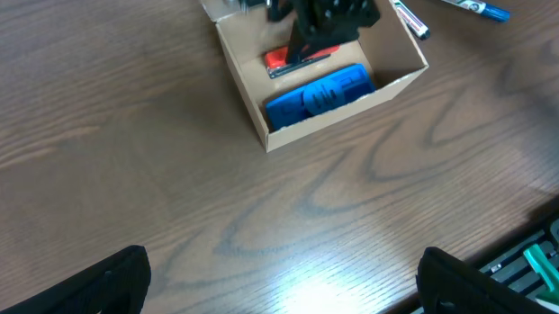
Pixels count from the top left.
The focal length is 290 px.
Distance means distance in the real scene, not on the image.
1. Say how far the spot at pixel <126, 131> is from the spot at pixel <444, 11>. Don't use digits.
four hundred ninety millimetres
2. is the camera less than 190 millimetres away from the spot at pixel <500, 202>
no
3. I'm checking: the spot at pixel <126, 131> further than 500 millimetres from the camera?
no
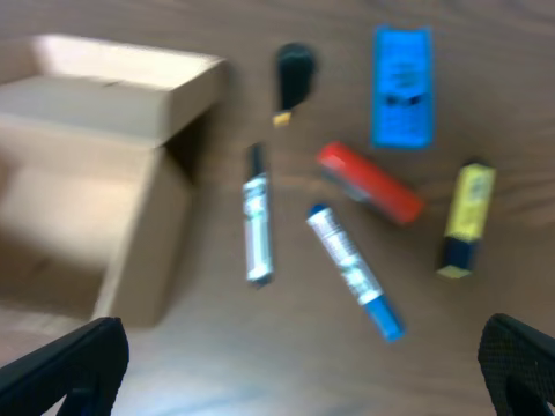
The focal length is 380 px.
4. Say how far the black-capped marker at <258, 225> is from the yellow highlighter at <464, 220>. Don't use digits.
one hundred ninety-one millimetres
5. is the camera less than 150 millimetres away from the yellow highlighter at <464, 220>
no
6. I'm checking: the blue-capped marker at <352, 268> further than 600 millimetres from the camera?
no
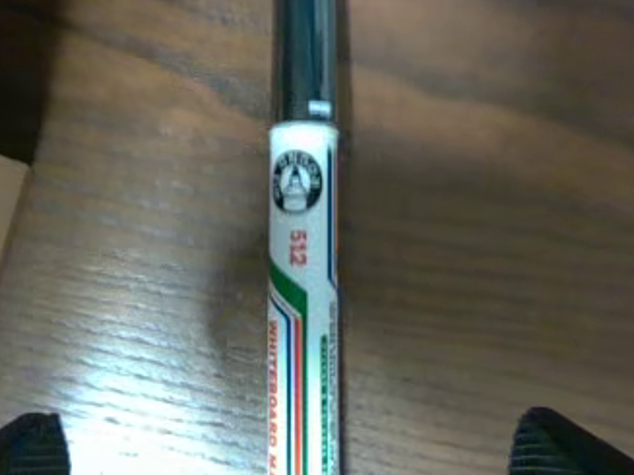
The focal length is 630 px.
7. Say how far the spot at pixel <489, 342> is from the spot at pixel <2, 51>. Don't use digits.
one hundred thirty-three millimetres
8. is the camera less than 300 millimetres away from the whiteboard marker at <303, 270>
yes
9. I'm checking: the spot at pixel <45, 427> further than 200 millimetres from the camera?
no
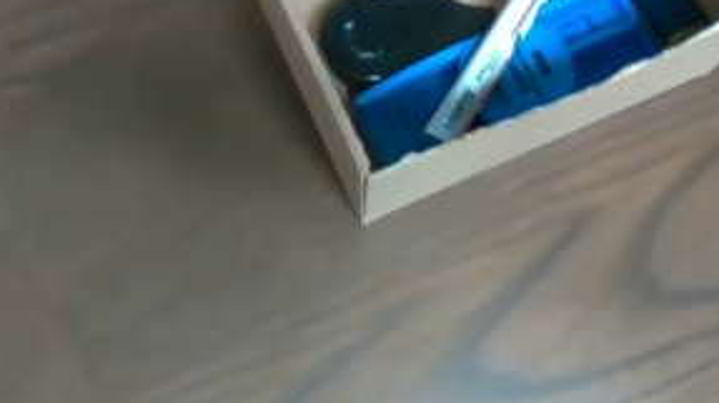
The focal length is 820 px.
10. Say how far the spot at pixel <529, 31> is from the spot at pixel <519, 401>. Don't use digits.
one hundred seventy-two millimetres
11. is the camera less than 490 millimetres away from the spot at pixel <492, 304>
yes
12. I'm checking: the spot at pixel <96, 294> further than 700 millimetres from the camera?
no
